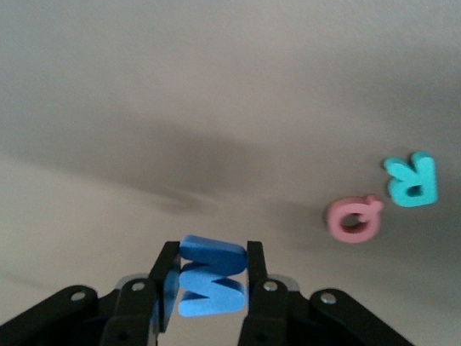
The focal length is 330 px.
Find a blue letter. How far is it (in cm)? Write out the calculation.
Location: (211, 275)
Endpoints: (211, 314), (213, 239)
Size in pixels = √((213 − 211)² + (314 − 239)²) = 75 px
Actual size ≈ 3.7 cm
Distance from the camera = focal length × actual size ÷ size in pixels = 330 × 3.7 ÷ 75 = 16.3 cm
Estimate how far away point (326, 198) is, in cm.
21.9
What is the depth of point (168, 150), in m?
0.218
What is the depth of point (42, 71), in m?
0.205
